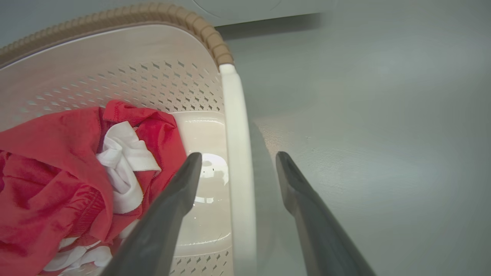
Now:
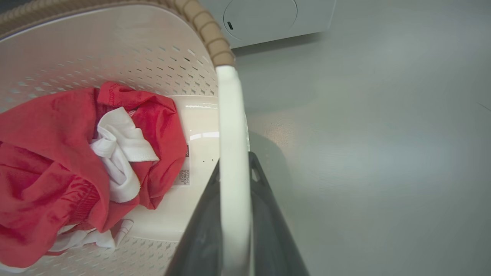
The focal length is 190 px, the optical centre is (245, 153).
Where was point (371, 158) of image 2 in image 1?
[368, 165]
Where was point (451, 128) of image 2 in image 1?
[451, 127]
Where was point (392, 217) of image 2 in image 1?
[399, 233]
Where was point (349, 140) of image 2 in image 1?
[341, 146]
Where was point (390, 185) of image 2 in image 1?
[392, 195]
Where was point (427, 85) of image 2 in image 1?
[420, 82]
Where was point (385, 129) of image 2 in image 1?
[380, 131]
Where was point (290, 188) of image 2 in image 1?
[278, 205]
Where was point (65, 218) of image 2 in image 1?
moved
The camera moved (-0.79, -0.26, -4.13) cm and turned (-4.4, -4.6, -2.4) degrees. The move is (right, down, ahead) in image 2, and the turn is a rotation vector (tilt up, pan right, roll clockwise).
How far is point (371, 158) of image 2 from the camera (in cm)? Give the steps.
Match in image 1: (368, 165)
Lens distortion: small
Without the rotation = (368, 165) rotated by (4.4, 4.6, 2.4) degrees = (390, 156)
Disparity in x = 390 − 371 = 19 px
Pixels from centre = 390 − 245 = 145 px
Depth = (focal length × move right − pixels from centre × move ahead) / disparity = (190 × (-0.79) − 145 × (-4.13)) / 19 = (-150.1 − (-598.85)) / 19 = 448.75 / 19 = 23.6 cm
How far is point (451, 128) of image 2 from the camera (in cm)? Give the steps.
Match in image 1: (451, 127)
Lens distortion: too large to triangulate
Depth by eye ≈ 21.5 cm
